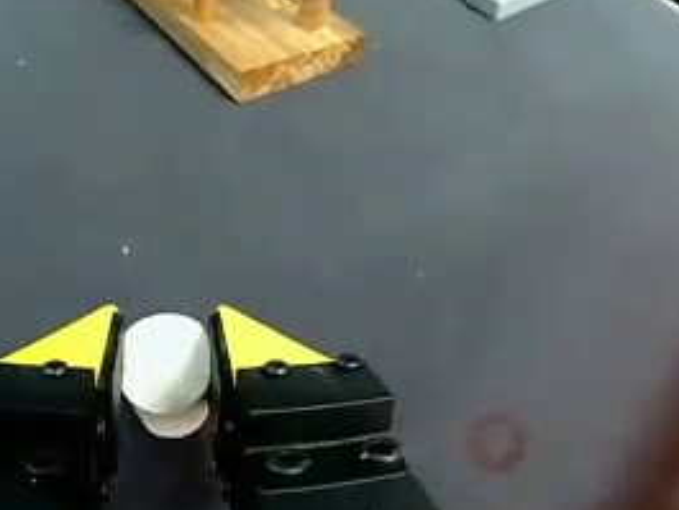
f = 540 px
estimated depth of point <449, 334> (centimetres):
16
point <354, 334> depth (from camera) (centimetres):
15
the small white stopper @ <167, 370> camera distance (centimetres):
9
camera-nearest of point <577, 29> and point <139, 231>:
point <139, 231>
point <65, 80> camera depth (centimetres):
19
